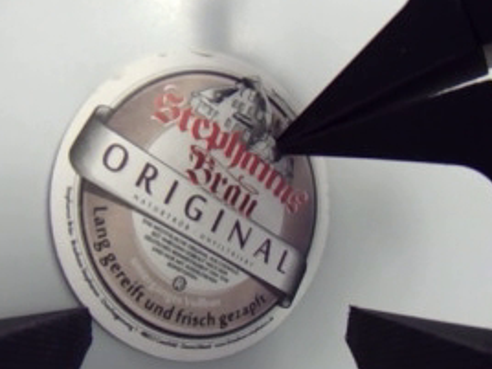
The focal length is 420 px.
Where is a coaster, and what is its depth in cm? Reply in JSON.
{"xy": [182, 212], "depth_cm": 12.7}
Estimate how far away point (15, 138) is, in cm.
10.4
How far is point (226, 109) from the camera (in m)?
0.135
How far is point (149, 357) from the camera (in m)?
0.124
